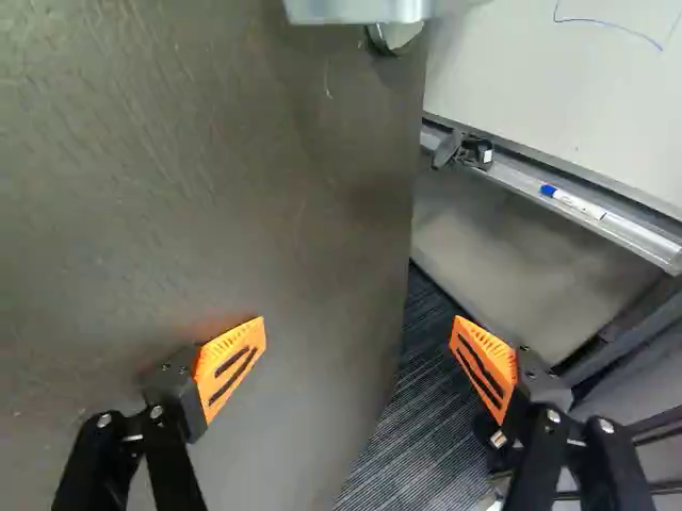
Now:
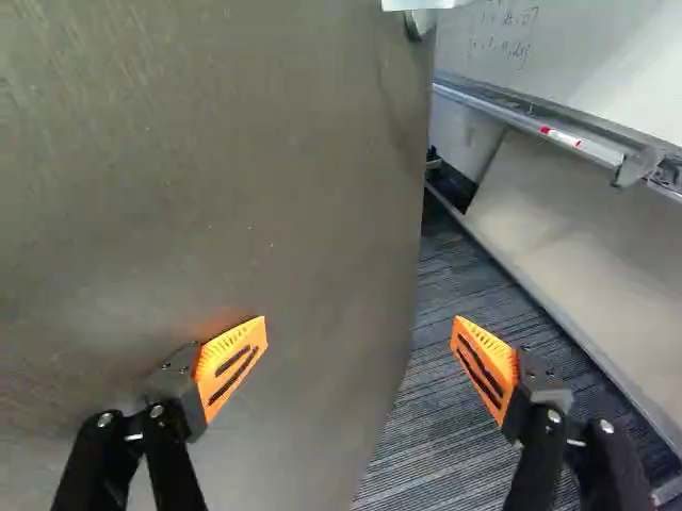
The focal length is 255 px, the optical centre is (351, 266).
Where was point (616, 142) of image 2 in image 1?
[439, 130]
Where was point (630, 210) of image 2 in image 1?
[470, 185]
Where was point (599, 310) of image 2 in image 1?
[469, 271]
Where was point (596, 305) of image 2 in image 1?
[466, 267]
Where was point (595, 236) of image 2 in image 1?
[454, 211]
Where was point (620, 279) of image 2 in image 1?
[476, 243]
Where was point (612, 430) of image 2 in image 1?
on the gripper
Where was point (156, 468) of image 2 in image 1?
on the gripper
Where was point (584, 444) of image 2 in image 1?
on the gripper
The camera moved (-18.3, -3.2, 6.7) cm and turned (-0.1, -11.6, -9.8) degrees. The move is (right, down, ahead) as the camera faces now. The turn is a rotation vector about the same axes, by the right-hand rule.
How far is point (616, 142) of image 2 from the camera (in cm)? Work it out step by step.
Match in image 1: (439, 130)
Lens distortion: too large to triangulate
Depth ≈ 59.6 cm
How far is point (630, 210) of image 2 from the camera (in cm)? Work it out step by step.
Match in image 1: (470, 185)
Lens distortion: too large to triangulate
Depth ≈ 71.9 cm
